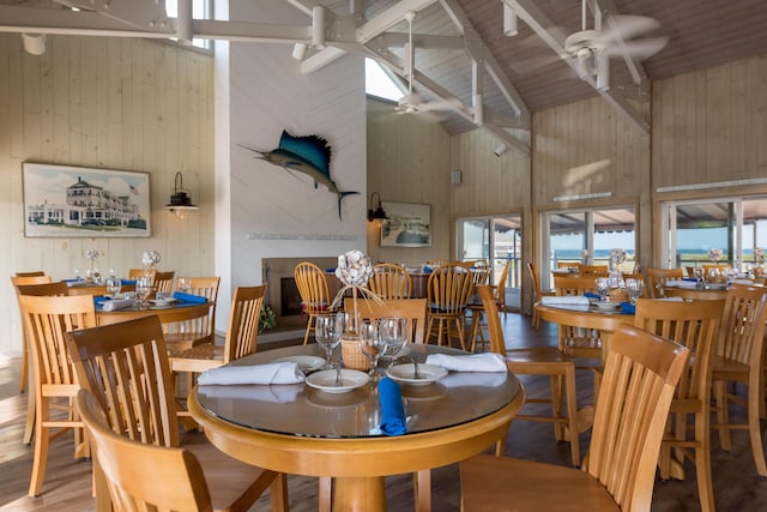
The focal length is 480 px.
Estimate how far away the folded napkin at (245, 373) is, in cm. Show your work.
Opposite edges: (198, 377), (304, 374)
Real size ~ 31.0 cm
Apparent size = sqrt((304 - 198)**2 + (377 - 374)**2) = 106 px
Depth = focal length * real size / apparent size = 480 * 31.0 / 106 = 140.4 cm
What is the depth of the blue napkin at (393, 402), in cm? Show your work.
Opposite edges: (389, 377), (392, 436)
Real size ~ 13.1 cm
Apparent size = sqrt((392 - 389)**2 + (436 - 377)**2) = 59 px
Depth = focal length * real size / apparent size = 480 * 13.1 / 59 = 106.6 cm
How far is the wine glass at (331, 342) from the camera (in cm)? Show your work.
Opposite edges: (331, 312), (326, 367)
Real size ~ 17.5 cm
Apparent size = sqrt((331 - 326)**2 + (367 - 312)**2) = 55 px
Depth = focal length * real size / apparent size = 480 * 17.5 / 55 = 152.7 cm
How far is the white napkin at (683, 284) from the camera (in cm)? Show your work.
Opposite edges: (666, 282), (697, 284)
Real size ~ 28.6 cm
Apparent size = sqrt((697 - 666)**2 + (284 - 282)**2) = 31 px
Depth = focal length * real size / apparent size = 480 * 28.6 / 31 = 442.8 cm
